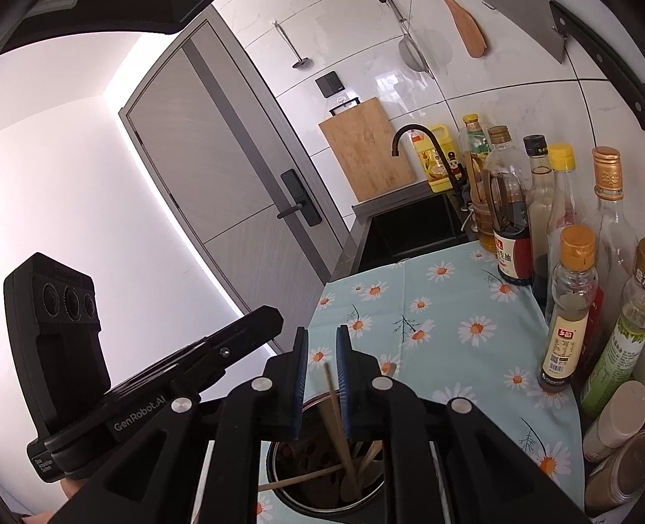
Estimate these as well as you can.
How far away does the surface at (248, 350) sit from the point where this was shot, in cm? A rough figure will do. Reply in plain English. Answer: The camera is separated from the surface at (248, 350) by 13 cm.
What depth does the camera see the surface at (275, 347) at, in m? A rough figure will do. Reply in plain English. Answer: Seen from the camera, the surface at (275, 347) lies at a depth of 1.81 m.
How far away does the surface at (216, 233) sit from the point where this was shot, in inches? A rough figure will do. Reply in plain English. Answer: The distance between the lens and the surface at (216, 233) is 55 in.
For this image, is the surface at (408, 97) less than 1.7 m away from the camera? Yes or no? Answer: Yes
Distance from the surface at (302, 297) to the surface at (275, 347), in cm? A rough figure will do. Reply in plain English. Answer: The Euclidean distance from the surface at (275, 347) to the surface at (302, 297) measures 58 cm.
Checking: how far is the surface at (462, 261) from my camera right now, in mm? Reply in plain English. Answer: The z-distance from the camera to the surface at (462, 261) is 492 mm.
